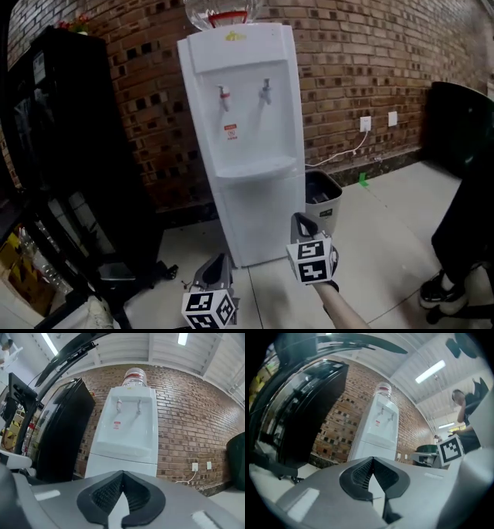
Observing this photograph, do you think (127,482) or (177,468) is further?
(177,468)

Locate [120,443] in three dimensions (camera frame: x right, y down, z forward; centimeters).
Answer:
(-0.8, 5.7, 32.6)

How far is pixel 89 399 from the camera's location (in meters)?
0.792

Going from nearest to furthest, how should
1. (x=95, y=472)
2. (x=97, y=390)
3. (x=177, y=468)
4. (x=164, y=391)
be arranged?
(x=95, y=472) → (x=177, y=468) → (x=164, y=391) → (x=97, y=390)

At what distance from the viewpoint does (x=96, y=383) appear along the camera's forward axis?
118.0cm

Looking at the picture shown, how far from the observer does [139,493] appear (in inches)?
2.48

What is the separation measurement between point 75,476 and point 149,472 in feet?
2.501

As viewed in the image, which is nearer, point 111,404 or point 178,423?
point 111,404

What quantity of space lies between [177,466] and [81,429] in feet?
3.392

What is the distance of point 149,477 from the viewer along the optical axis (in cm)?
7.7

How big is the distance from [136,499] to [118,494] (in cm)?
3.0

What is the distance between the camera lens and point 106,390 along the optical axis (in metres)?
1.042

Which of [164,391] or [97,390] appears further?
[97,390]

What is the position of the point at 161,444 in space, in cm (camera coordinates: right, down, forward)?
(37.7, 12.6, 63.9)

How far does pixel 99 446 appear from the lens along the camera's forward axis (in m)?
0.300

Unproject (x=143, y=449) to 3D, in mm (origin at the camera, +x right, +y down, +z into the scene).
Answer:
(80, 70, 259)

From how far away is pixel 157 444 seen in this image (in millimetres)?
274

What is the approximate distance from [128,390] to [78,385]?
53.1cm

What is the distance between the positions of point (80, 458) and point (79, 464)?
0.068m

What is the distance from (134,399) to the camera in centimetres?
39.6

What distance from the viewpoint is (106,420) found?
372 mm

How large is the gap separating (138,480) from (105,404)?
409 mm

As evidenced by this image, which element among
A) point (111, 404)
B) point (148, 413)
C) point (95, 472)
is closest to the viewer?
point (95, 472)
